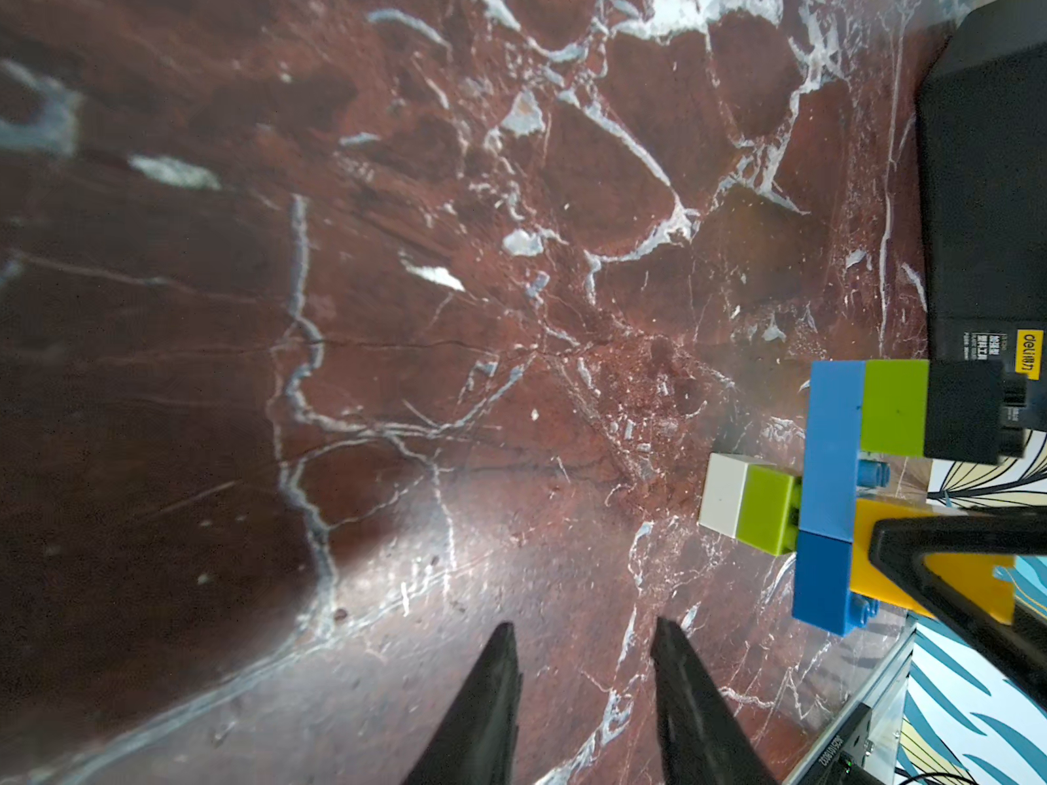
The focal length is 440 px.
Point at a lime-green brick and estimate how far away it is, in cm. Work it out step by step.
Location: (894, 404)
Edge pixels: (891, 454), (898, 360)
Size in pixels = √((898 − 891)² + (454 − 360)²) = 94 px
Real size ≈ 3.2 cm
Distance = focal length × real size / size in pixels = 440 × 3.2 / 94 = 15.0 cm
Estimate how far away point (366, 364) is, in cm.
10.3
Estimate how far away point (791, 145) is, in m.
0.219
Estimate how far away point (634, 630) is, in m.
0.185
